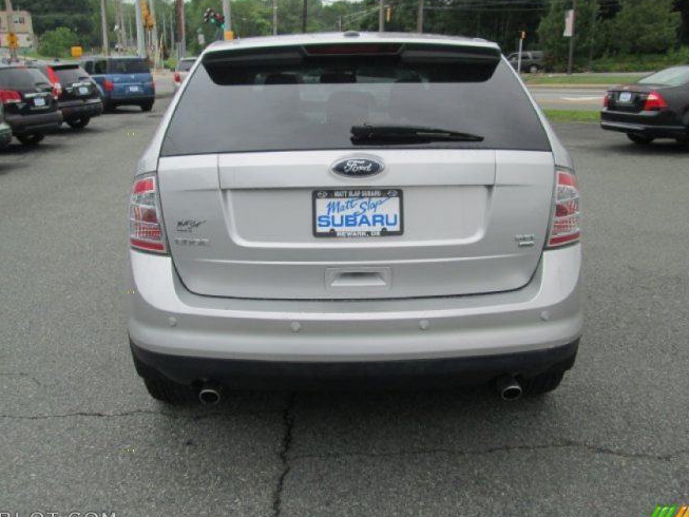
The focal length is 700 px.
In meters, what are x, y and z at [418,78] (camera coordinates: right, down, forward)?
(0.32, -0.78, 3.01)

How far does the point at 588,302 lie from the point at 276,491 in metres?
3.02

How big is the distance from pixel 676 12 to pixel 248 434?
74965 mm

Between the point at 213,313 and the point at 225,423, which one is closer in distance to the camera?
the point at 213,313

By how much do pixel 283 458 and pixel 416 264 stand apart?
3.48ft

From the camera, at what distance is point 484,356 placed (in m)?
2.76

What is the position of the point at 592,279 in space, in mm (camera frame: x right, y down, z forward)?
(1954, 161, 5547)

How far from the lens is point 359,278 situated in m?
2.76

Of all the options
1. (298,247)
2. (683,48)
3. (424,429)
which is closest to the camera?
(298,247)

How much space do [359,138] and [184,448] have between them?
1.58 meters

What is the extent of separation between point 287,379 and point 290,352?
0.12m

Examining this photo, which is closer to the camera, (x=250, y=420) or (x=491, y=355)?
(x=491, y=355)

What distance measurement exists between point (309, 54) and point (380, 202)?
763mm

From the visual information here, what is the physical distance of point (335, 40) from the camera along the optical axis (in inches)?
119

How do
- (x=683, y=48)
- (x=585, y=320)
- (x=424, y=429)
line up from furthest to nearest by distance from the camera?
(x=683, y=48) > (x=585, y=320) > (x=424, y=429)

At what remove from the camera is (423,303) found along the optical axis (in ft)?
9.07

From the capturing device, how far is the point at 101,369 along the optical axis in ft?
12.8

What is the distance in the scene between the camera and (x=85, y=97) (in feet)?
57.9

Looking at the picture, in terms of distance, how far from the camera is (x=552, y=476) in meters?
2.93

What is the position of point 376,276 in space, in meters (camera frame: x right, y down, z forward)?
(0.12, 0.07, 2.77)

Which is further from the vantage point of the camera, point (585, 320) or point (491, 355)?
point (585, 320)

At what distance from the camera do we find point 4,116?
41.5ft

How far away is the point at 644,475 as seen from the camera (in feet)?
9.61
